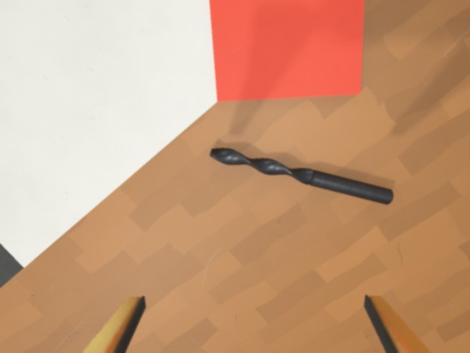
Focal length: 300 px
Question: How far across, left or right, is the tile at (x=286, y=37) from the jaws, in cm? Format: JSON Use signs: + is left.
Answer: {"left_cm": -1.8}

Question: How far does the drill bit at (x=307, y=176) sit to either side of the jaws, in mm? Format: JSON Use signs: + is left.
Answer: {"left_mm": -34}

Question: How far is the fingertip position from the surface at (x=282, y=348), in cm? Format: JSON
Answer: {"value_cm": 14.1}

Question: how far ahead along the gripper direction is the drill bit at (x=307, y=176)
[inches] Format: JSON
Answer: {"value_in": 3.0}

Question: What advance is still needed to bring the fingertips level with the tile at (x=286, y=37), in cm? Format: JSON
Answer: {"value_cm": 8.4}

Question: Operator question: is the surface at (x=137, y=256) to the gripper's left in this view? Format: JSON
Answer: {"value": true}

